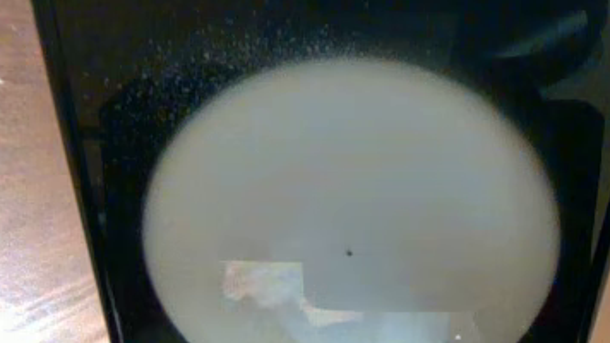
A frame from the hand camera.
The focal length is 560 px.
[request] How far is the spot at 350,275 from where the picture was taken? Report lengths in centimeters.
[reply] ~7.6cm
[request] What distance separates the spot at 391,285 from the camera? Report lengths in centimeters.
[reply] ~7.6cm
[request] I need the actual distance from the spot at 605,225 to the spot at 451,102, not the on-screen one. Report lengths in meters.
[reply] ~0.028m
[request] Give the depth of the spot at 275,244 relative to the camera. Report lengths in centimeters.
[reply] ~7.6cm
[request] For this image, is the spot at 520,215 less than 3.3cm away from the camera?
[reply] No
